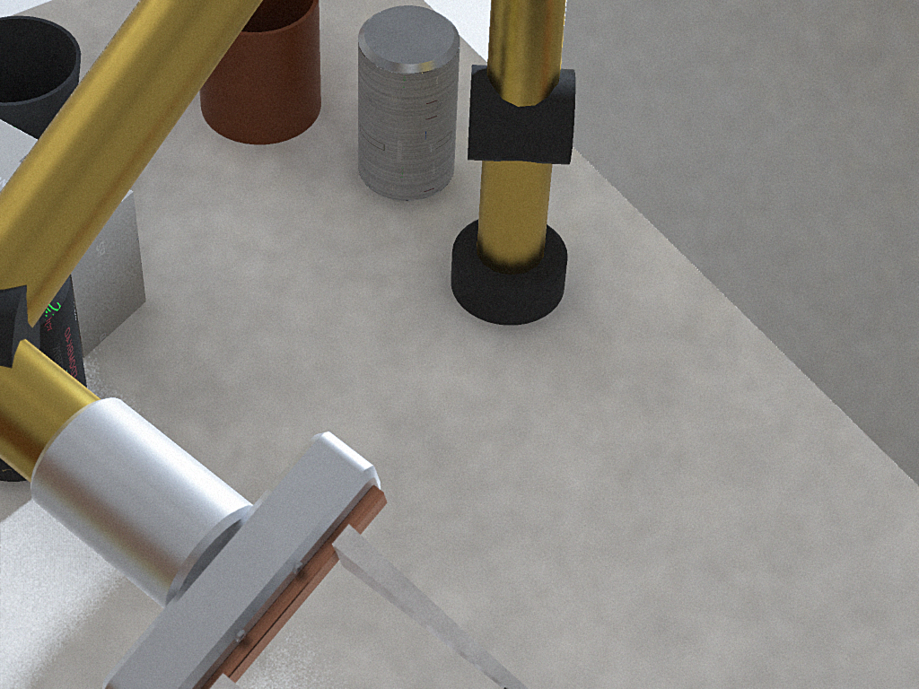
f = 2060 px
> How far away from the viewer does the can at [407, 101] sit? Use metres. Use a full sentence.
Relative to the camera, the can at [407, 101] sits at a depth of 1.33 metres.
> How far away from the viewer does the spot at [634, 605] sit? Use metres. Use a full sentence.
Relative to the camera, the spot at [634, 605] sits at a depth of 1.19 metres.
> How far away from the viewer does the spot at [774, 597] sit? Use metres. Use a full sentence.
Relative to the camera, the spot at [774, 597] sits at a depth of 1.20 metres.
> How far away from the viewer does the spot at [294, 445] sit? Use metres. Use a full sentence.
Relative to the camera, the spot at [294, 445] sits at a depth of 1.26 metres.
